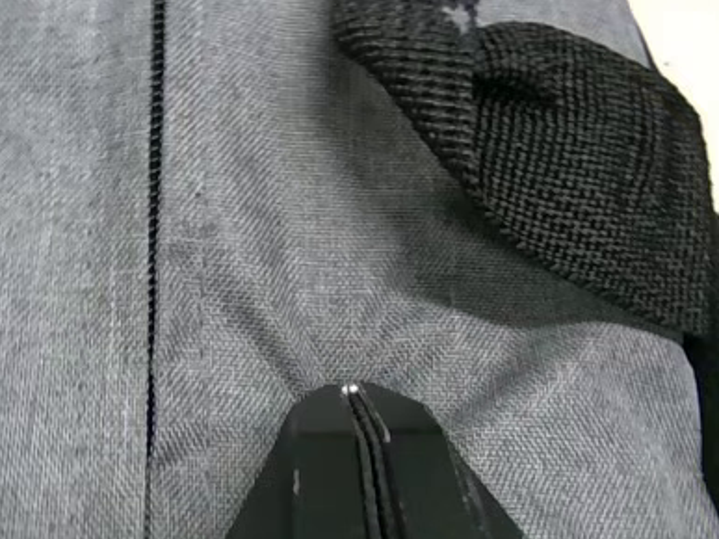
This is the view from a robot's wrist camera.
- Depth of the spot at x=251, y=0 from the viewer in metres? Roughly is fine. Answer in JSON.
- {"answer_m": 0.12}
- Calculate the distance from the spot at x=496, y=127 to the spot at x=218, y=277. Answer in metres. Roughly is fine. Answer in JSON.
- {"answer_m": 0.05}
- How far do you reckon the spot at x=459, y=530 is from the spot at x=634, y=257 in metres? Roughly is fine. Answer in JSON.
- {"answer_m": 0.06}
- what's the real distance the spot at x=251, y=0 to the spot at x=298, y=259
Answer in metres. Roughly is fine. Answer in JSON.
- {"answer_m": 0.04}
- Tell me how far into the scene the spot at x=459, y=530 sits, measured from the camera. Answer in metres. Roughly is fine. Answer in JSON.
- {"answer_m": 0.07}
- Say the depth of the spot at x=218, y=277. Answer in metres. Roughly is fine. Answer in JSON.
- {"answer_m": 0.10}
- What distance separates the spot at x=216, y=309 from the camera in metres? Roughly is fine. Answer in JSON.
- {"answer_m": 0.10}
